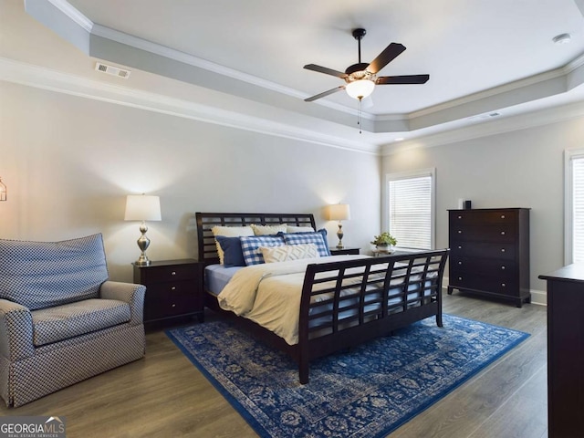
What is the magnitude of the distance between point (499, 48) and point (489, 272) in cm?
307

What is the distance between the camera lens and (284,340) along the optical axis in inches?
102

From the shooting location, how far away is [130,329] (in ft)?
9.06

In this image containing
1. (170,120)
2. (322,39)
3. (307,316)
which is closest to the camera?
(307,316)

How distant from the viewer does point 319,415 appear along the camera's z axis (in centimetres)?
202

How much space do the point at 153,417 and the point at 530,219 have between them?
5.39 metres

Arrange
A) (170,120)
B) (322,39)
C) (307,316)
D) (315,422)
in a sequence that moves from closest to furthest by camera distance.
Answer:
(315,422), (307,316), (322,39), (170,120)

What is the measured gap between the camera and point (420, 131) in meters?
5.54

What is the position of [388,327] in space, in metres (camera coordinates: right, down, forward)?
(0.94, 1.05, 3.02)

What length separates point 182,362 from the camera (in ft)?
9.16

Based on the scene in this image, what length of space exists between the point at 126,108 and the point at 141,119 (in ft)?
0.68

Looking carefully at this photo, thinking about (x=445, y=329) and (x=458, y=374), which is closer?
(x=458, y=374)

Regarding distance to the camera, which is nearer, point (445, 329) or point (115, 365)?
point (115, 365)

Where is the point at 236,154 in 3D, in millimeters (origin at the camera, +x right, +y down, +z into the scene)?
(-839, -978, 4723)

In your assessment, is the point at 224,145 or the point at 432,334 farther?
the point at 224,145

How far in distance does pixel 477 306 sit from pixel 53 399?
4.94m

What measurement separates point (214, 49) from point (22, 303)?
291cm

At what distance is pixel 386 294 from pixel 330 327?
2.43 feet

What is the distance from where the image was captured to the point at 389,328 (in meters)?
3.03

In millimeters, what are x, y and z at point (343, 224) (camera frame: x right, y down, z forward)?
(1019, 117, 6145)

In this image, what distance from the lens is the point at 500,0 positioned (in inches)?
102

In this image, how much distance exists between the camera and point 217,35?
3.03m

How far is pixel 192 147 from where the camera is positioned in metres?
4.32
